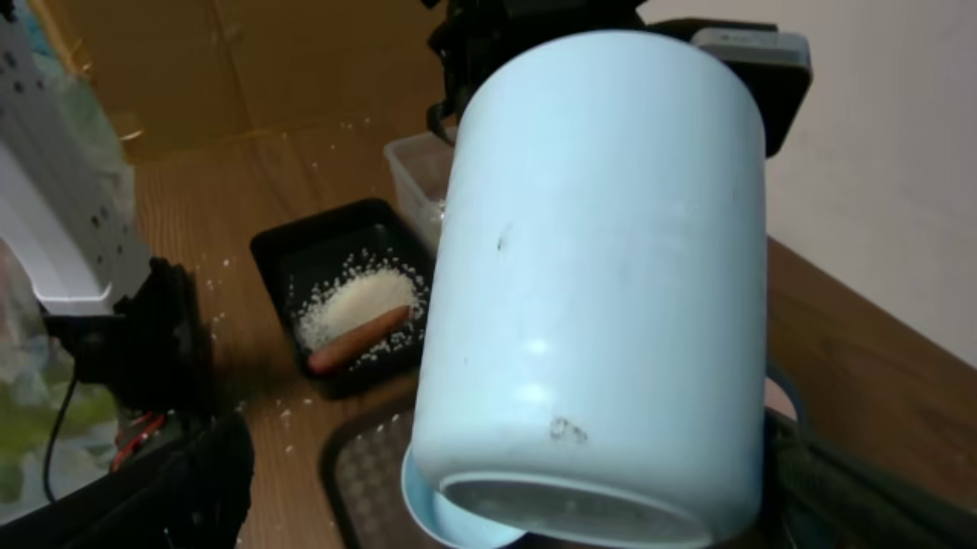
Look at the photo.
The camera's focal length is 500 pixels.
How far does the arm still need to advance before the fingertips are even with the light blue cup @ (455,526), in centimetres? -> about 20.8 cm
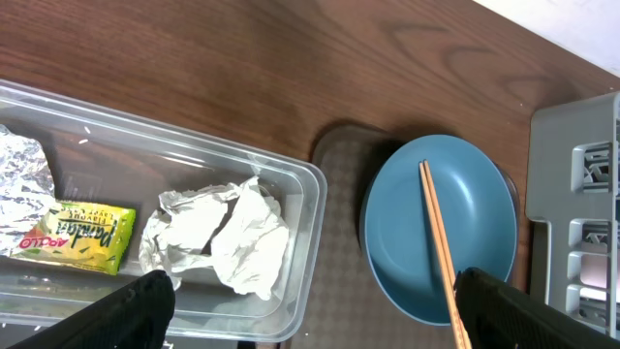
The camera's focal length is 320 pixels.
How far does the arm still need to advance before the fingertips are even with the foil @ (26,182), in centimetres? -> about 14.9 cm
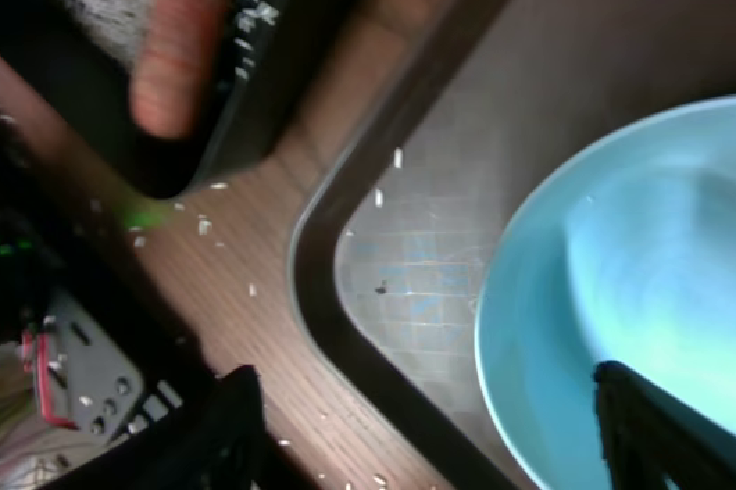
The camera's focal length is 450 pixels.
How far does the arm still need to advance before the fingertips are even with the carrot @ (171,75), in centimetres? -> about 11.0 cm
